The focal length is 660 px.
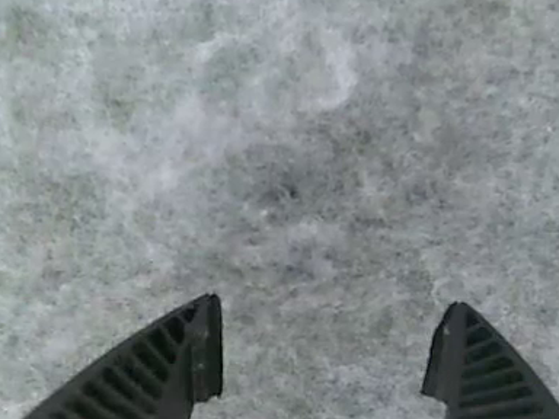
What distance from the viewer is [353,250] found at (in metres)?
0.148

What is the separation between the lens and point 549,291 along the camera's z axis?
0.500ft

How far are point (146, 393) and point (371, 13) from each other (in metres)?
0.092

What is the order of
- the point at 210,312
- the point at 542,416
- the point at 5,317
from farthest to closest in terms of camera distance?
the point at 5,317
the point at 210,312
the point at 542,416

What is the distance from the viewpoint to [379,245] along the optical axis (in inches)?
5.84

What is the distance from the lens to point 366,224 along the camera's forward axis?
0.148 metres

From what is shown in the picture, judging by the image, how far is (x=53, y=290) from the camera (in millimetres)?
142

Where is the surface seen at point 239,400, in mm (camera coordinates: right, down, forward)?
(-9, 43, 148)

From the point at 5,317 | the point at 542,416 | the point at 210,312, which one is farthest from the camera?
the point at 5,317

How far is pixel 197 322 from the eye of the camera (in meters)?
0.118

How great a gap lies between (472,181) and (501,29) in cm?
3.3

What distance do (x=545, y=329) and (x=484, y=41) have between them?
66 millimetres

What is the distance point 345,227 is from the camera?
14.7cm

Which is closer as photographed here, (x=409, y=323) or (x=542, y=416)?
(x=542, y=416)

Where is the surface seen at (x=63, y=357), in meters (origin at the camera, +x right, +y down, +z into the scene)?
(-0.047, 0.032, 0.144)

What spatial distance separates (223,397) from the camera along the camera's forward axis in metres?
0.147

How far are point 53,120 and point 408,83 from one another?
77 mm

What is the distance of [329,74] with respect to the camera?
0.472ft

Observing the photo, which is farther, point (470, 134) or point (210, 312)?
point (470, 134)

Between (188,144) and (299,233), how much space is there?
0.102 ft

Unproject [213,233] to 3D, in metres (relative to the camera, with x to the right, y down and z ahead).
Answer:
(-0.015, 0.005, 0.144)

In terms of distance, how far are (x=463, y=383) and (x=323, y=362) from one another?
4.7cm

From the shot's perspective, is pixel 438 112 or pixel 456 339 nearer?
pixel 456 339
